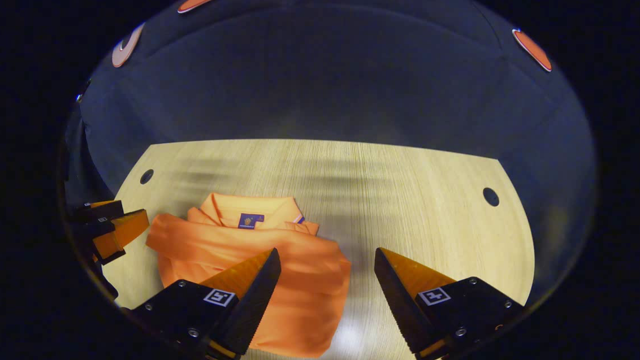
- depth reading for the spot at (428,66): 0.182 meters
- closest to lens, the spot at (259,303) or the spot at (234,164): the spot at (259,303)
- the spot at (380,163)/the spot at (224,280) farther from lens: the spot at (380,163)
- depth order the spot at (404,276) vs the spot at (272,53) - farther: the spot at (272,53)
